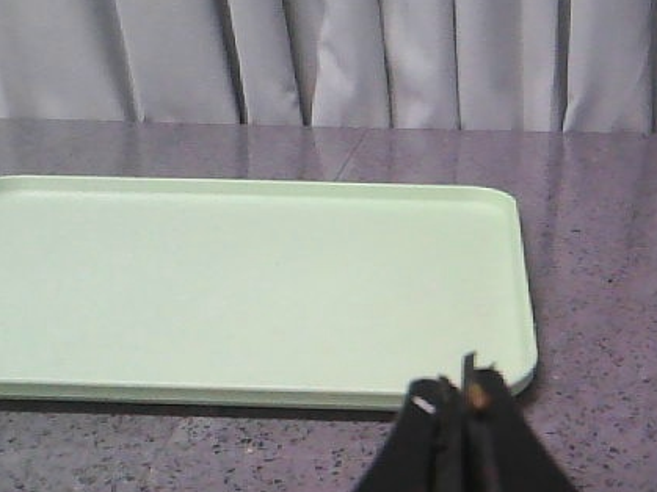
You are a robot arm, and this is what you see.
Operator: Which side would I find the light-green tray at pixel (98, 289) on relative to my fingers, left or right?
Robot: left
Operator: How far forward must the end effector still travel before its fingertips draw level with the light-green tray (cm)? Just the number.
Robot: 26.4
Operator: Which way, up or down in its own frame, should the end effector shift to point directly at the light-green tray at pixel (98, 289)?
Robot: down
